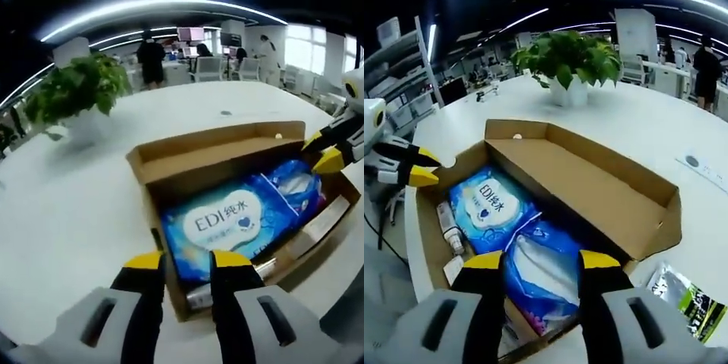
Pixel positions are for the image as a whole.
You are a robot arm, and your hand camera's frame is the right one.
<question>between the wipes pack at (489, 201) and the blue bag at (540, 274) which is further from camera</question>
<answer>the wipes pack</answer>
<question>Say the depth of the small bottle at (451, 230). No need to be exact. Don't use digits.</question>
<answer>twenty-two centimetres</answer>
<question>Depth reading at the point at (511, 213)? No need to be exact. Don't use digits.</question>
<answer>twenty-one centimetres</answer>
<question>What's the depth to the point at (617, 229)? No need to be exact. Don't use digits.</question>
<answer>fourteen centimetres</answer>
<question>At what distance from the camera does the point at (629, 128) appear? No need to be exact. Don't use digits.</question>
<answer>forty-one centimetres</answer>
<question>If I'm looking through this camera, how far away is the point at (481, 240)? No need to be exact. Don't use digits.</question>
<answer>twenty centimetres</answer>
